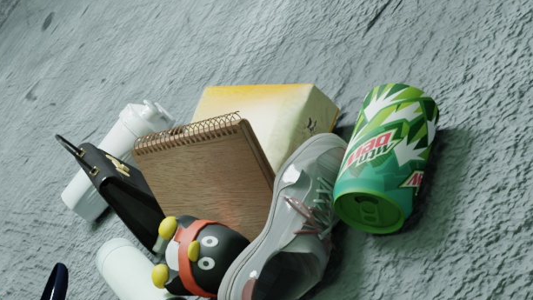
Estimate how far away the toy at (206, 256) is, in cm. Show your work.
Edge pixels: (154, 245), (247, 245)
True span parallel to the image plane ≈ 11.1 cm
Apparent span = 247 - 154 = 93 px
Focal length ≈ 800 px
Depth = focal length * true span / apparent span = 800 * 11.1 / 93 = 95.5 cm
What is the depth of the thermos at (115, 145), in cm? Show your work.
Edge pixels: (158, 103), (73, 211)
True span parallel to the image plane ≈ 22.8 cm
Apparent span = sqrt((158 - 73)^2 + (211 - 103)^2) = 137 px
Depth = focal length * true span / apparent span = 800 * 22.8 / 137 = 133.1 cm
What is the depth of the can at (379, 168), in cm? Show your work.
Edge pixels: (410, 86), (364, 231)
True span parallel to the image plane ≈ 16.0 cm
Apparent span = sqrt((410 - 364)^2 + (231 - 86)^2) = 152 px
Depth = focal length * true span / apparent span = 800 * 16.0 / 152 = 84.2 cm
